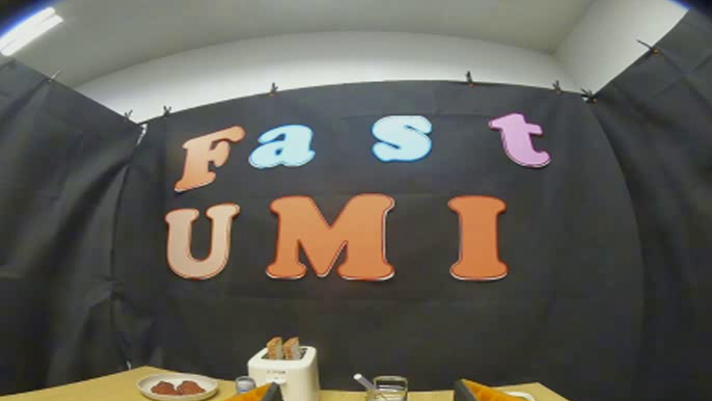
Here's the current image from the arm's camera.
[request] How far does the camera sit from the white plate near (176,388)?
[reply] 63.8 centimeters.
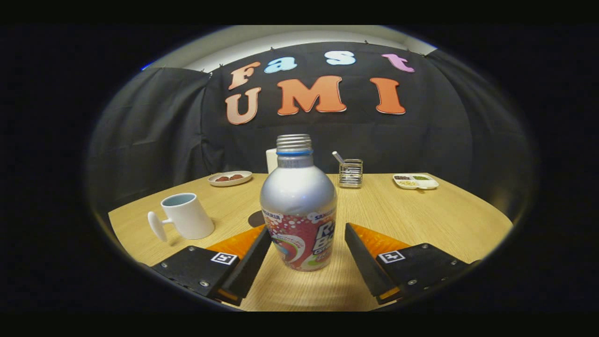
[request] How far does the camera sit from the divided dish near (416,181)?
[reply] 45.4 centimeters.
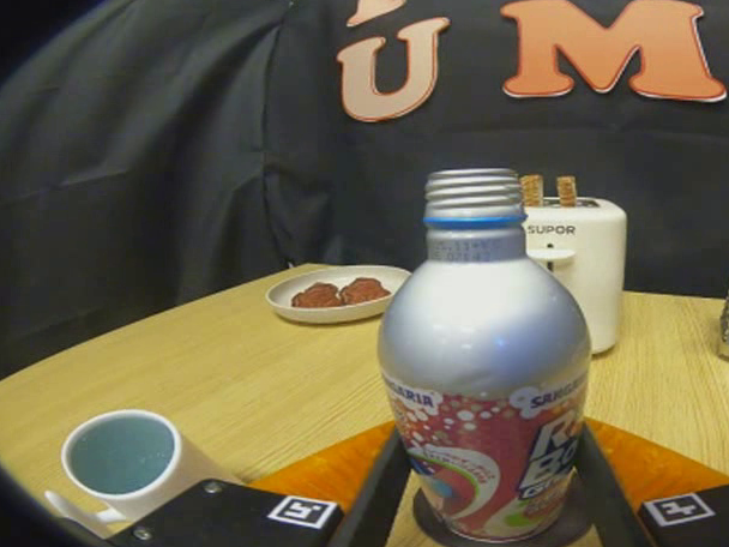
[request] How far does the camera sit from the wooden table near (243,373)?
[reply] 40.8 centimeters.
